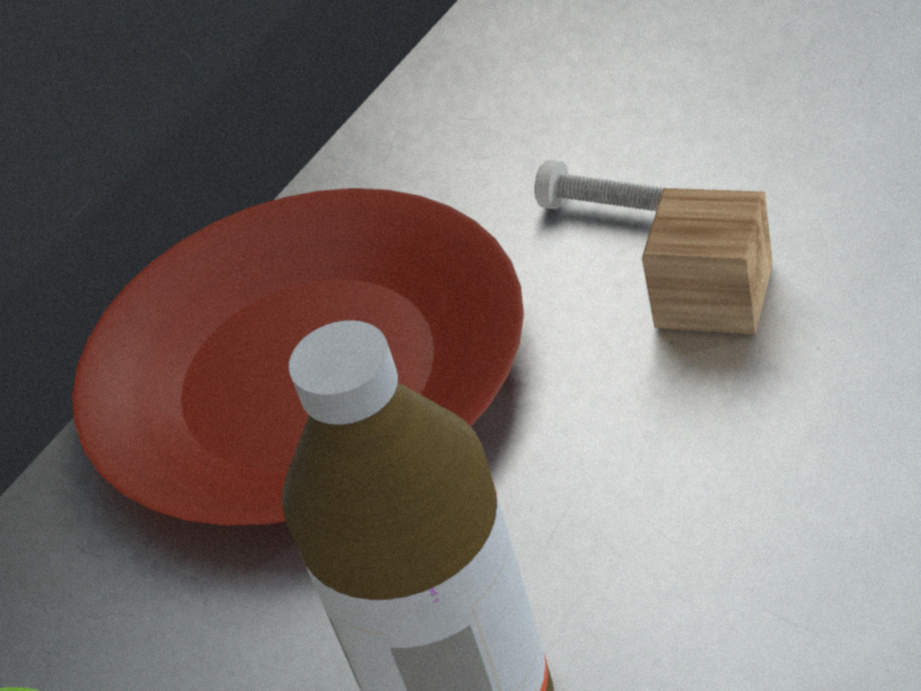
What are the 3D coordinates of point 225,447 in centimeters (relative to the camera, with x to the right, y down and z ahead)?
(-10.2, 4.4, 75.0)

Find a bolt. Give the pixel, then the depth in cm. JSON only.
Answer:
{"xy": [590, 189], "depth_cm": 80.3}

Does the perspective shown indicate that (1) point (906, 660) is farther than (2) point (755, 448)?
No

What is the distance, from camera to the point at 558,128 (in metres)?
0.865

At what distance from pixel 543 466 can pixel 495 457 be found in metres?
0.022

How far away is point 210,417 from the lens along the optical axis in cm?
76.6

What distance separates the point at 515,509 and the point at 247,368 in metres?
0.156

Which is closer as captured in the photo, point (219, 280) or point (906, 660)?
point (906, 660)

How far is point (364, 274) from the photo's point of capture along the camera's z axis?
809 mm

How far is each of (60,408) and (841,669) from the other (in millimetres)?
578

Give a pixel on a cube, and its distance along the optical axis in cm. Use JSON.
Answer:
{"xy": [708, 260], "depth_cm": 71.3}

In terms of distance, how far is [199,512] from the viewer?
2.307 feet

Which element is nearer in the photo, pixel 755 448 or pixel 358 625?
pixel 358 625

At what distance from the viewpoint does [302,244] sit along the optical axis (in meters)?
0.824

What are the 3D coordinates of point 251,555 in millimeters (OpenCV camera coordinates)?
(-86, 86, 710)

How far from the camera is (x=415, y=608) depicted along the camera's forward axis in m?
0.542

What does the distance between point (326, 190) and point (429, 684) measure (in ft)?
1.068

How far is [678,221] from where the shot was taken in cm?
73.2

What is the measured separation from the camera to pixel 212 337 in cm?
80.2
